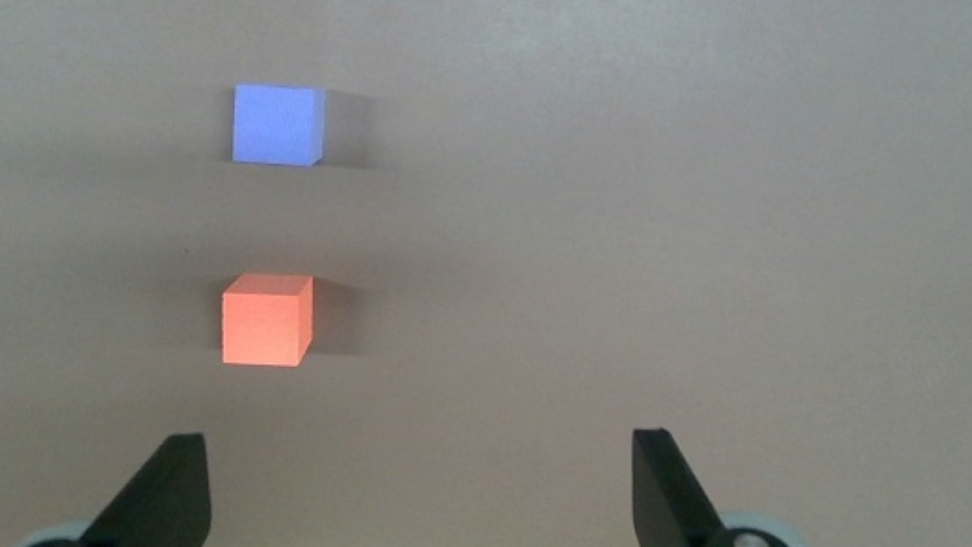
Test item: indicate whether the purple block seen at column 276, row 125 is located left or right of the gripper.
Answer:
Confirmed: left.
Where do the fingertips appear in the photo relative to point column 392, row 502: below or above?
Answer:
In the photo, the fingertips are above point column 392, row 502.
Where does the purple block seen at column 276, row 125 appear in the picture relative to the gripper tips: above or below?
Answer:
The purple block seen at column 276, row 125 appears above the gripper tips in the picture.
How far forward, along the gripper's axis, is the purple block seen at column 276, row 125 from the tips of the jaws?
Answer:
Looks like 40.5cm.
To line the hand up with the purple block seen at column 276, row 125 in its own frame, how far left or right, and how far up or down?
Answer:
It's 13.4cm left and 5.7cm up in the gripper's frame.
